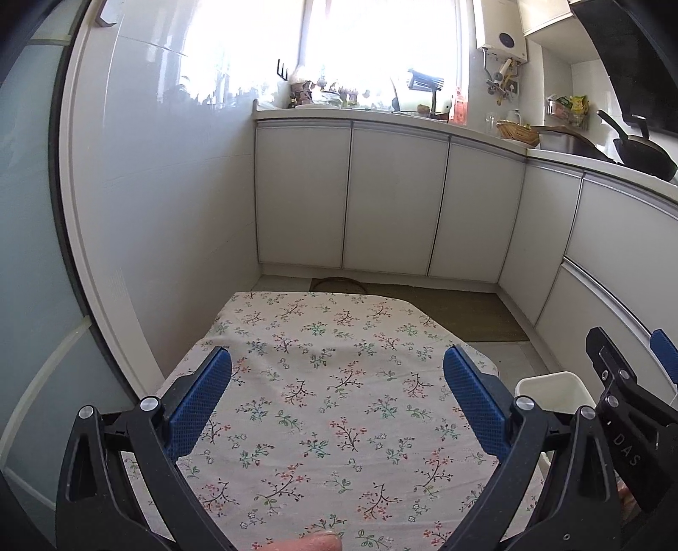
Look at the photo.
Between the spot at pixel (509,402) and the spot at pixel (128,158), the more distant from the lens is the spot at pixel (128,158).
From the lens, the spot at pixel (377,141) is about 93 cm away.
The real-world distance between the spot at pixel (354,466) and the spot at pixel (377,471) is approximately 3 cm.
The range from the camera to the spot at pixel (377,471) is 28 cm.
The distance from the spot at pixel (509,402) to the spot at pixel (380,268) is 114 cm.
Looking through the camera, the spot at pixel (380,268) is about 120 cm away.
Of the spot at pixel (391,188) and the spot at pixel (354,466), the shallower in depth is the spot at pixel (354,466).
